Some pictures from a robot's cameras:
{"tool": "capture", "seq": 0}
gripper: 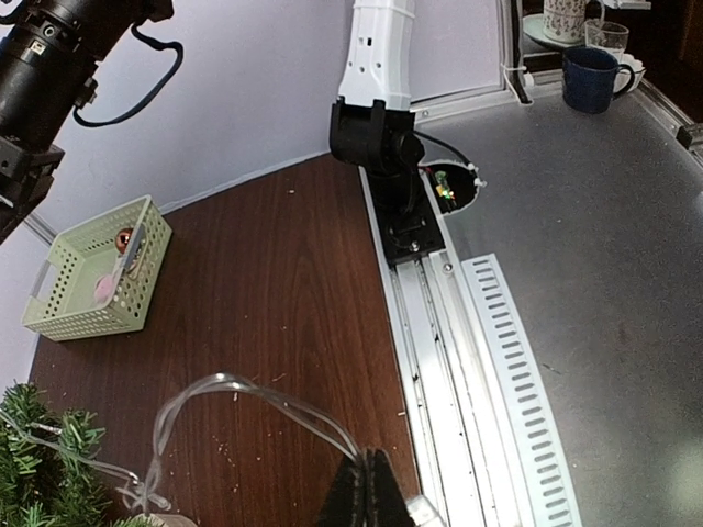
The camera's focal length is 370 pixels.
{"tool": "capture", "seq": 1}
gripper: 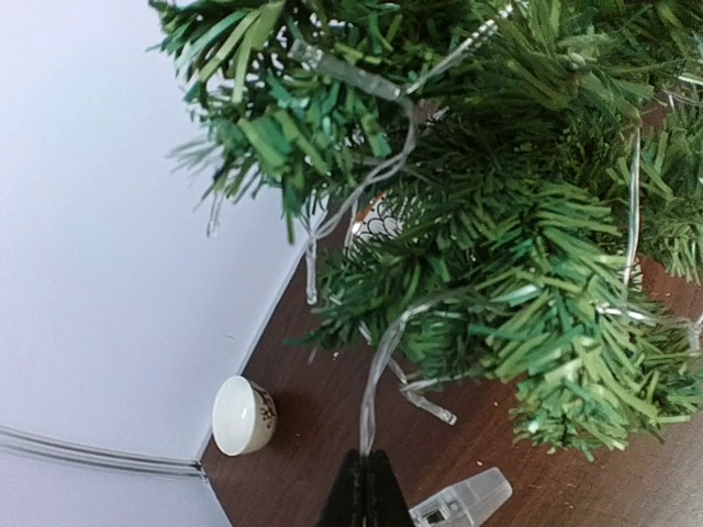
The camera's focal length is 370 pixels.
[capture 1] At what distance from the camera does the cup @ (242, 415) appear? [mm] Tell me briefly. About 525 millimeters.
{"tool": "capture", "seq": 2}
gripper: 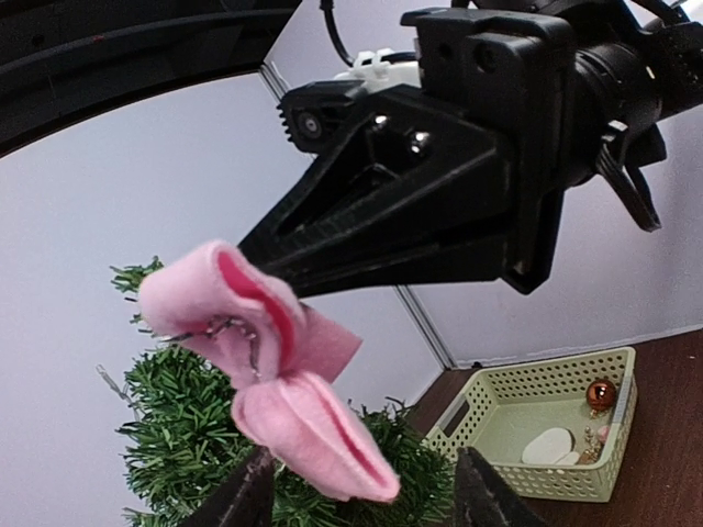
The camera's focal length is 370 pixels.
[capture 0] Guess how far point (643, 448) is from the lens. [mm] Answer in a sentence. The depth is 237 millimeters.
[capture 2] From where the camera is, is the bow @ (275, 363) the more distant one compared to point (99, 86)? No.
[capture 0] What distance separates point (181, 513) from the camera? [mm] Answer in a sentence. The depth is 314 millimeters.
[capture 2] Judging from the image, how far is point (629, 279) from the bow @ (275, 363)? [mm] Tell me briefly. approx 667 millimeters
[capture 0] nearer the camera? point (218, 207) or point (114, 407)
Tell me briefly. Point (114, 407), I think.
